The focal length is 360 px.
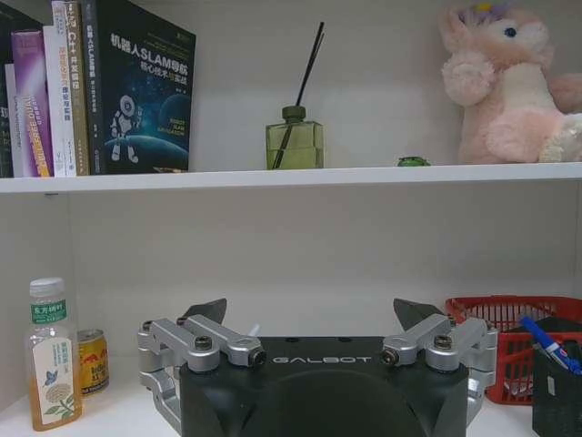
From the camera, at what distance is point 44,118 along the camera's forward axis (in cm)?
2.8

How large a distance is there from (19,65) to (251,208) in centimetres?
2.3

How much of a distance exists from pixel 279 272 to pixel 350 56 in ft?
0.077

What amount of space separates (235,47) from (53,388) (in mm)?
35

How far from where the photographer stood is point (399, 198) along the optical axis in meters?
0.037

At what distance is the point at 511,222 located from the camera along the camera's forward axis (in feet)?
0.122

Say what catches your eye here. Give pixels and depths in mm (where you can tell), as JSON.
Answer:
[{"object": "reed diffuser", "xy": [293, 140], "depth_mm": 32}, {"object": "small can", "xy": [92, 360], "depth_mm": 33}, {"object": "pen", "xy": [538, 333]}, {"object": "tea bottle", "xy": [50, 365], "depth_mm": 28}]

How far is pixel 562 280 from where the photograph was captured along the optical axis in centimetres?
3.7

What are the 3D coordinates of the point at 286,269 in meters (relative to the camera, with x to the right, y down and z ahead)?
(-0.001, 0.005, 0.039)

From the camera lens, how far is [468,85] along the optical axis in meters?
0.029

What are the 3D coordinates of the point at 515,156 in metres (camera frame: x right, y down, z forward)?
(0.017, -0.005, 0.027)

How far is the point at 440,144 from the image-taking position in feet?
0.120

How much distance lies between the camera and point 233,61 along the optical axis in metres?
0.037

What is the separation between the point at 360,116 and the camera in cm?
3.7

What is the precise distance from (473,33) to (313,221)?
0.073 ft
